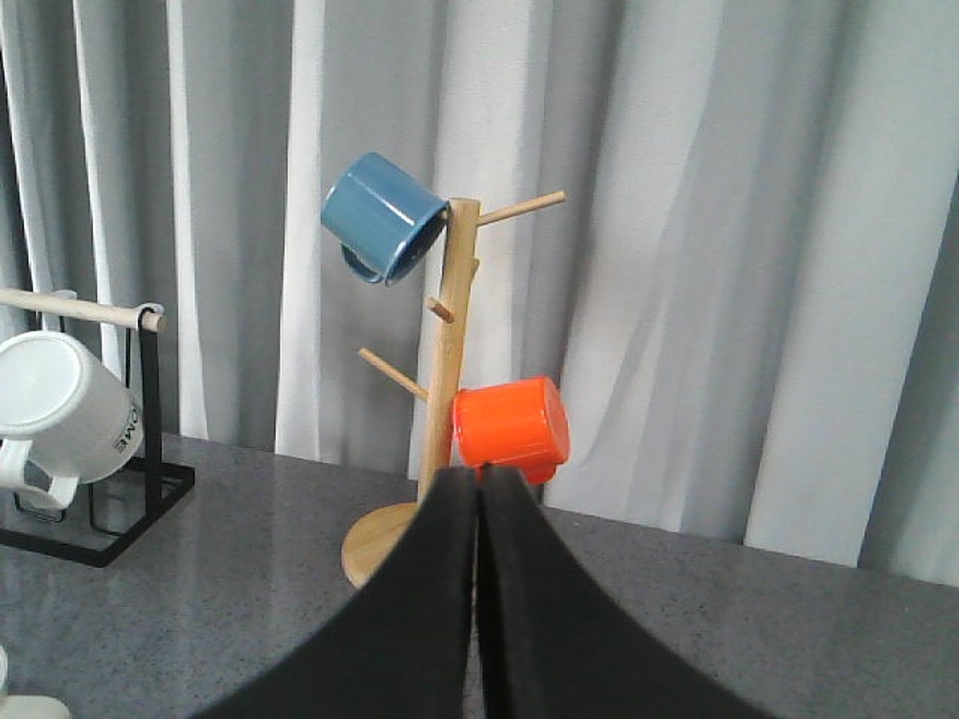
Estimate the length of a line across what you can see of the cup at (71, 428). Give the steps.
Physical size ≈ 12.0 cm
Endpoints: (71, 337), (71, 501)
Size in pixels = 501 - 337 = 164 px
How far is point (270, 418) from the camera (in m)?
0.758
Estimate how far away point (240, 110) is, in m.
0.651
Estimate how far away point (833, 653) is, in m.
0.546
